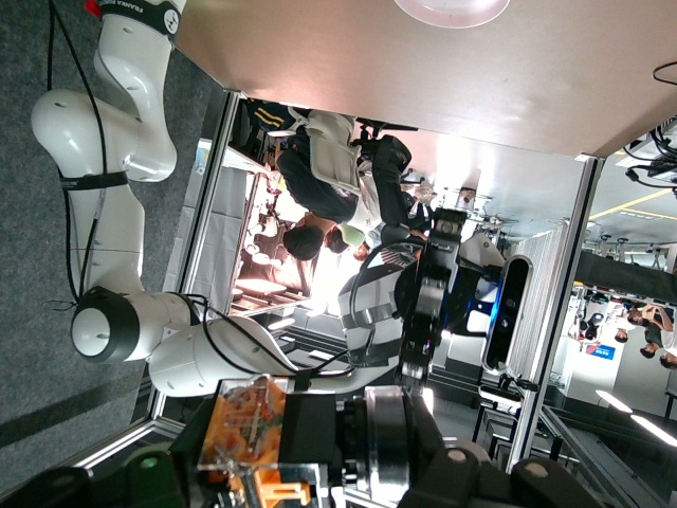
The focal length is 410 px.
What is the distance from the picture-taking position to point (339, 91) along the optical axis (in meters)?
1.191

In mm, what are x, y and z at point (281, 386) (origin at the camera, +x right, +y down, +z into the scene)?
(-21, 45, 143)

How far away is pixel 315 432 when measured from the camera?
121mm

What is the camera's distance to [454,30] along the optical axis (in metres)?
0.757

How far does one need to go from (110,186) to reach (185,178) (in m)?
0.897

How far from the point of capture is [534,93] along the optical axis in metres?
0.921

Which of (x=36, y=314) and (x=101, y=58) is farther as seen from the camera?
(x=36, y=314)

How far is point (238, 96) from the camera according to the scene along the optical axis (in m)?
1.437

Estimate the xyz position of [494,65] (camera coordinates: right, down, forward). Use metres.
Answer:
(0.317, -0.402, 0.845)

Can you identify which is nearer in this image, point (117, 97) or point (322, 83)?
point (117, 97)

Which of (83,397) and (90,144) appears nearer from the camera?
(90,144)

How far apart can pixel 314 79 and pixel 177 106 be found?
481 mm

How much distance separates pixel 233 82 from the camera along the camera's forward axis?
4.337 feet

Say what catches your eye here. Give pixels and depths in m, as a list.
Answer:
- orange switch (249, 423): 0.125 m

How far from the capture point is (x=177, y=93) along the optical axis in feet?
4.247

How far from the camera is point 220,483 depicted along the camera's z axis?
11.6 centimetres

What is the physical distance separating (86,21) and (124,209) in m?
0.520

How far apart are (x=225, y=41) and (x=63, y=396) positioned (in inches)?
40.53
